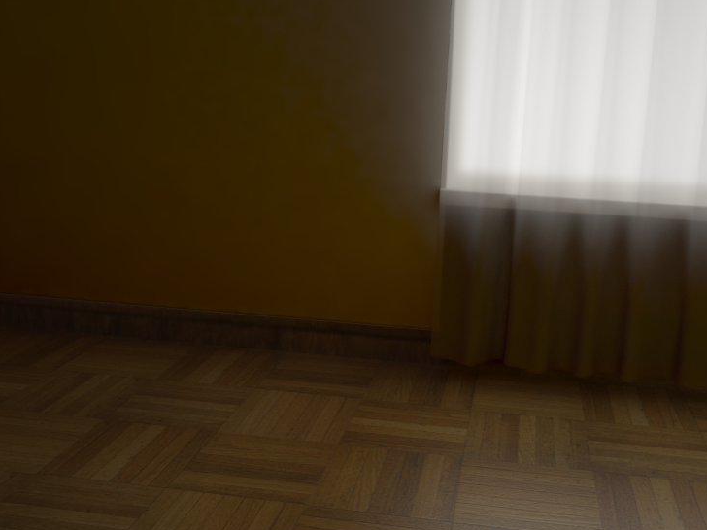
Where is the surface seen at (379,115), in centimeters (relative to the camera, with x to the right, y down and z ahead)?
(7, -39, 223)

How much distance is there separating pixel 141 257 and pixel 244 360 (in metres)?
0.42

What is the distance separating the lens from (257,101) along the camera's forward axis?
2.28 m

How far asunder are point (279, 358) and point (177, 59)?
2.79 ft

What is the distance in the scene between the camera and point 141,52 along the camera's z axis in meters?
2.32

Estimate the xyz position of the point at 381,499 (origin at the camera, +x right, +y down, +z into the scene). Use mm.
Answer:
(52, 424, 1607)

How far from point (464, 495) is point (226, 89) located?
1.24m

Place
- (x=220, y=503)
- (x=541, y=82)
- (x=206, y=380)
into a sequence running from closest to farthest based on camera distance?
(x=220, y=503) < (x=541, y=82) < (x=206, y=380)

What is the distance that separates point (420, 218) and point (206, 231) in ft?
1.96

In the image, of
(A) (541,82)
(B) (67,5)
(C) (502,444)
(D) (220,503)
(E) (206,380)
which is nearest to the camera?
(D) (220,503)

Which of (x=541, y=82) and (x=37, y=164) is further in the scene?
(x=37, y=164)

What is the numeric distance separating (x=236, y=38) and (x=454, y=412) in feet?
3.66

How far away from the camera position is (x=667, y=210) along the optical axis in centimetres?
206

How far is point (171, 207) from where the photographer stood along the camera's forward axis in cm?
240

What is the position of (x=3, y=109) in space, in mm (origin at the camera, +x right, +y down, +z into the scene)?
(-981, -439, 2435)

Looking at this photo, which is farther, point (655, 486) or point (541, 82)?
point (541, 82)

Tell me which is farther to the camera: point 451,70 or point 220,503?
point 451,70

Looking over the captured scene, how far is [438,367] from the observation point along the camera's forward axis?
2.31m

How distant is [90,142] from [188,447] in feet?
3.32

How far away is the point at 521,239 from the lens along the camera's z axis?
2128 mm

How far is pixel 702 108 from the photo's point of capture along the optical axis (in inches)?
78.4

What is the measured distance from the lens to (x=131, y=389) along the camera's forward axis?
211 centimetres

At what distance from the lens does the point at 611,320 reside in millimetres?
2150
